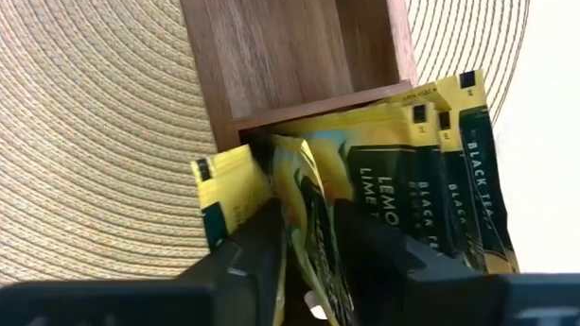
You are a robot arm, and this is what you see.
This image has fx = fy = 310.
- Report the depth value at the point at (90, 128). (Unit: inches)
- roughly 5.2 in
- Report the depth value at the point at (368, 31). (Unit: inches)
- roughly 5.9 in
- Report the depth value at the point at (325, 148). (Unit: inches)
- roughly 4.2 in
- Report the depth value at the point at (123, 274). (Unit: inches)
- roughly 5.6 in
- Report the depth value at the point at (300, 8). (Unit: inches)
- roughly 5.8 in
- Report the depth value at the point at (97, 130). (Unit: inches)
- roughly 5.2 in
